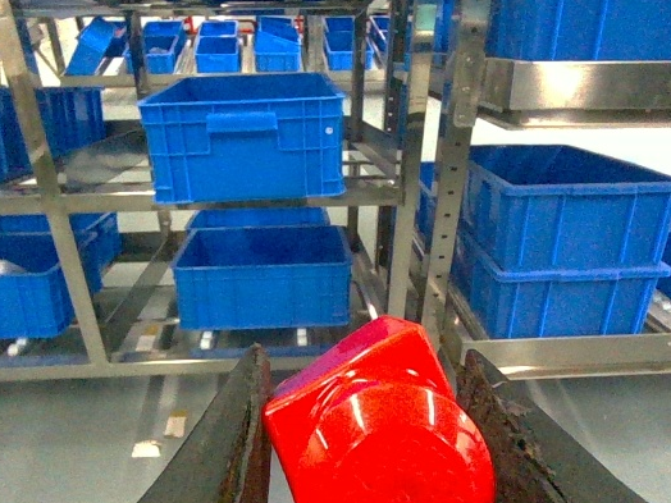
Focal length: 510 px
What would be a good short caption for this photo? Storage racks in a warehouse
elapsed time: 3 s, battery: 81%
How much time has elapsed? The elapsed time is 3 seconds.
How far away does the red block at 375,442 sit from the point where this was shot? Reply in plain English. Its depth is about 72mm.
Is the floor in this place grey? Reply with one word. Yes
the depth at pixel 68,201? Reply in plain English. The camera is 927mm from pixel 68,201.
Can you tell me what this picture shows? A glossy red object is held between dark gripper fingers in front of metal racks holding blue plastic bins.
how far is pixel 424,412 from the red block at 375,442 in real life
Reply in plain English. Looks like 8mm.
